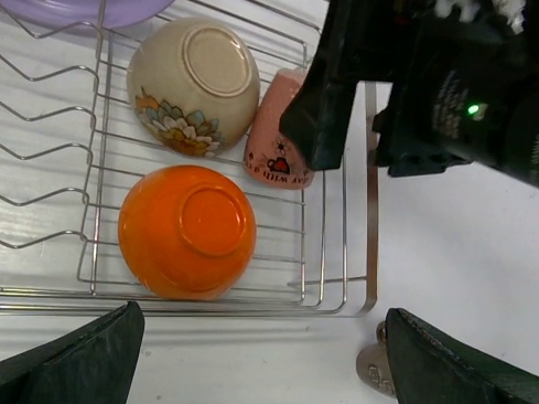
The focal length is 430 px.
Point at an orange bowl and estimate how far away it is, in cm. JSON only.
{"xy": [186, 219], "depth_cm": 31.6}
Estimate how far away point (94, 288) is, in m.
0.354
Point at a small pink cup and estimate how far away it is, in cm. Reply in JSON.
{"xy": [275, 161], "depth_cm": 36.6}
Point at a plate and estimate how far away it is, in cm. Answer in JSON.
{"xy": [52, 11], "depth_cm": 33.9}
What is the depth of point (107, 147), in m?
0.372
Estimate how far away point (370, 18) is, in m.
0.210
